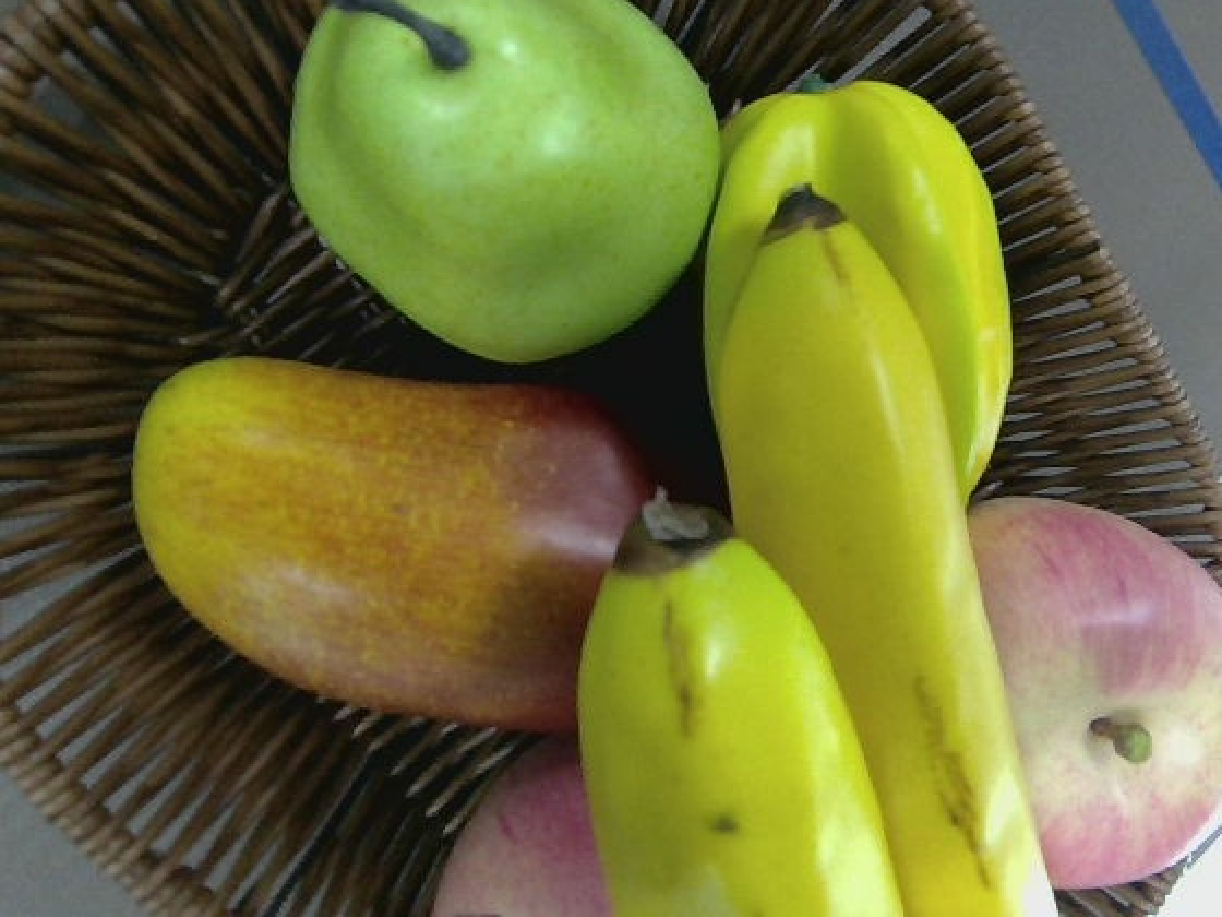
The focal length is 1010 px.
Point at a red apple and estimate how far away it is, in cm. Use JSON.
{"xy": [1131, 675], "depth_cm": 19.7}
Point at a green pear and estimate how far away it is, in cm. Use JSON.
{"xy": [507, 158], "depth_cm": 14.0}
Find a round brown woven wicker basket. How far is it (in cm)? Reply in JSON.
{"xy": [225, 791], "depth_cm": 19.4}
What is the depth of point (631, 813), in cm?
13.5
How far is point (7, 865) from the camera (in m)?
0.209
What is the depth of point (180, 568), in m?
0.169
